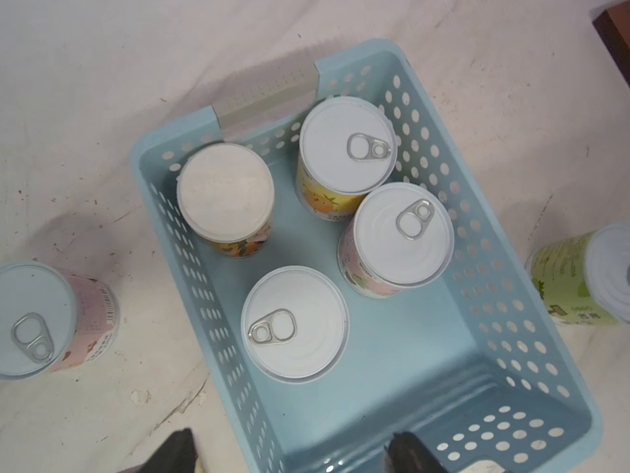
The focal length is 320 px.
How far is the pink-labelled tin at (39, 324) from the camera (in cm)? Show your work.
Real size ~ 7.2 cm
Edge pixels: (25, 262), (50, 371)
Size in pixels = sqrt((50 - 25)**2 + (371 - 262)**2) = 112 px
Depth = focal length * real size / size in pixels = 320 * 7.2 / 112 = 20.6 cm
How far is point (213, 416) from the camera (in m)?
0.267
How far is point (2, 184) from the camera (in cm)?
28.7
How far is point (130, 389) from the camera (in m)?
0.266
